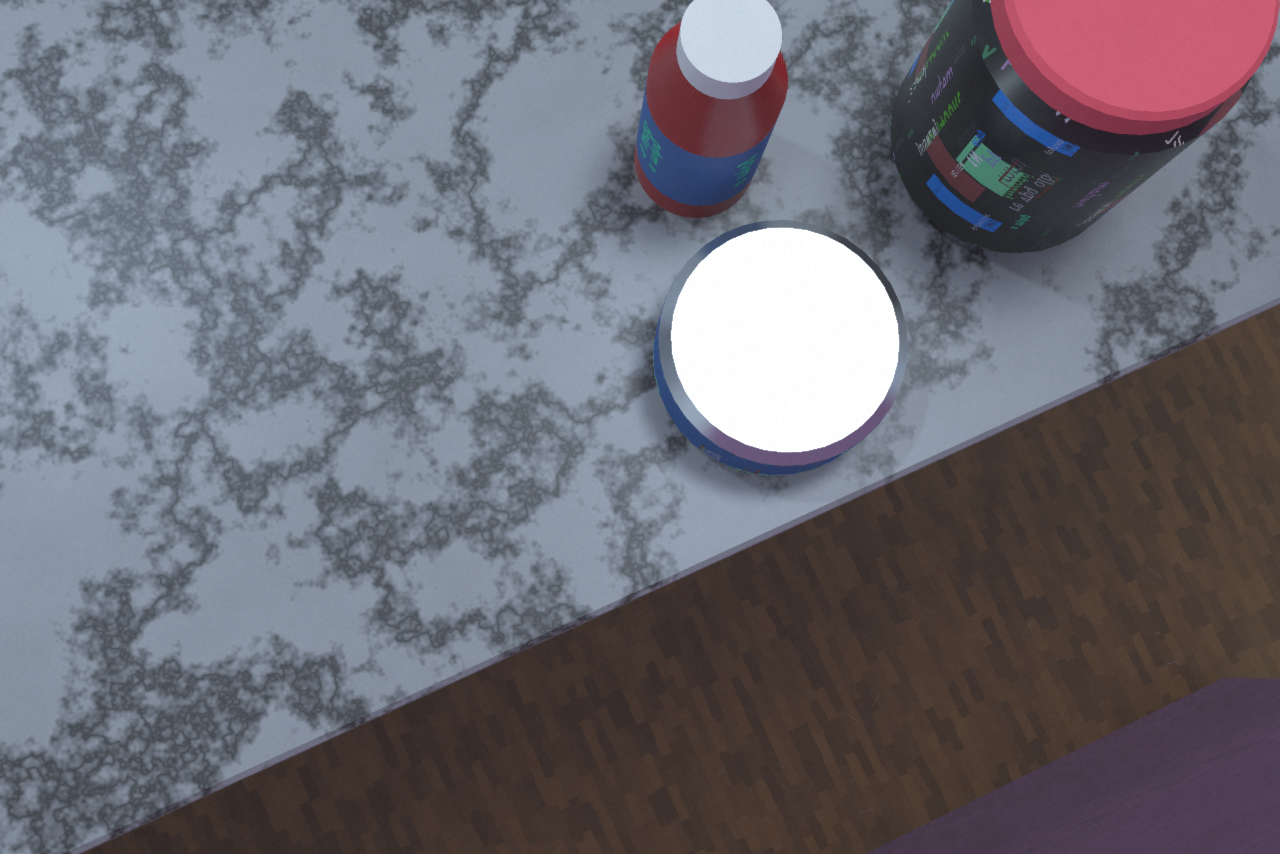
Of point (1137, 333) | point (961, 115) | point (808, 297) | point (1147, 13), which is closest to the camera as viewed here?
point (1147, 13)

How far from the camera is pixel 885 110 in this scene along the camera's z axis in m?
0.553

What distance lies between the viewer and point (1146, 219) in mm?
552

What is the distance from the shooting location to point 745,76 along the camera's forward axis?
43.5 cm

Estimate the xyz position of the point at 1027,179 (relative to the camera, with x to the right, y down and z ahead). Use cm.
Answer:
(12.2, -7.8, 47.0)

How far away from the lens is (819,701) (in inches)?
50.53

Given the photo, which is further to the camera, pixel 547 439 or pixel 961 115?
pixel 547 439

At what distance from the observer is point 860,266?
506 mm

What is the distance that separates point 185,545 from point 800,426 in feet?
0.702

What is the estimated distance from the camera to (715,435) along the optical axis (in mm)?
496

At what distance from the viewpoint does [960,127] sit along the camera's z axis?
474mm

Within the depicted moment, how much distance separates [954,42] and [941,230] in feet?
0.328

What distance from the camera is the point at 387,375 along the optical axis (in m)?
0.526

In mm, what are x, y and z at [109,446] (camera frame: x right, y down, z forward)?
(-183, 7, 516)

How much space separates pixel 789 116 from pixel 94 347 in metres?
0.262

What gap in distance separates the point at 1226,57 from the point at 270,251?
319 millimetres

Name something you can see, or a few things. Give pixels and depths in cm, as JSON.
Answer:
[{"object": "bottle", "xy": [710, 106], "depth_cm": 45.2}]

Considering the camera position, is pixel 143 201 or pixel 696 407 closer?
pixel 696 407
